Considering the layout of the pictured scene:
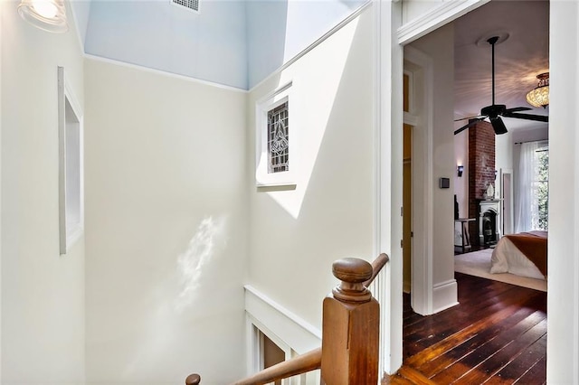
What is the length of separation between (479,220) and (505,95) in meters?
2.78

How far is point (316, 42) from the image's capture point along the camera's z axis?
2.48 m

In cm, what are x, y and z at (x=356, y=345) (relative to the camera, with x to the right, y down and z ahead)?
(14, 32, 58)

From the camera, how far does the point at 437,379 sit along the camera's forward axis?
1.71 m

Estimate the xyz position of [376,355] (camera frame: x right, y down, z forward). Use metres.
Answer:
(0.20, 0.37, 0.63)

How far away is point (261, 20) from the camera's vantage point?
335 cm

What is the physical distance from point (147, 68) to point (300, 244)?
255cm

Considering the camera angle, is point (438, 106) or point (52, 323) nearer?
point (52, 323)

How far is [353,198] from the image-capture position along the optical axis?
6.99ft

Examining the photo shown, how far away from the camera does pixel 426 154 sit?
8.88 ft

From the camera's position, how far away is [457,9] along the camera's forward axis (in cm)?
148

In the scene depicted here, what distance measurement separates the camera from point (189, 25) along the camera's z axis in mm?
3295

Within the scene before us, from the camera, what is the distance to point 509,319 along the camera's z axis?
8.26 ft

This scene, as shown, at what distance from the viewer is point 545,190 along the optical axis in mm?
6848

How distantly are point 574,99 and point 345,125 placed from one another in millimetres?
1329

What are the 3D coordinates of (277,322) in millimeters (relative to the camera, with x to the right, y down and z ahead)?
(-135, 1433, 3115)

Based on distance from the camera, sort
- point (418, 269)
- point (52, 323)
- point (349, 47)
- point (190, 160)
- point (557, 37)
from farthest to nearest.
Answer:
1. point (190, 160)
2. point (418, 269)
3. point (349, 47)
4. point (52, 323)
5. point (557, 37)

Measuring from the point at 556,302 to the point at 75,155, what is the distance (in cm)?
322

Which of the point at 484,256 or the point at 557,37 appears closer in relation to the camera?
the point at 557,37

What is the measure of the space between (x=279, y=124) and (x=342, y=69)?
4.07 ft

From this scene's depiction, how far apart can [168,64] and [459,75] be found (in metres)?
4.25

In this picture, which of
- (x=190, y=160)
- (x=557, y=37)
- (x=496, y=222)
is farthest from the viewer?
(x=496, y=222)

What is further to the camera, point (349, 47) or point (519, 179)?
point (519, 179)
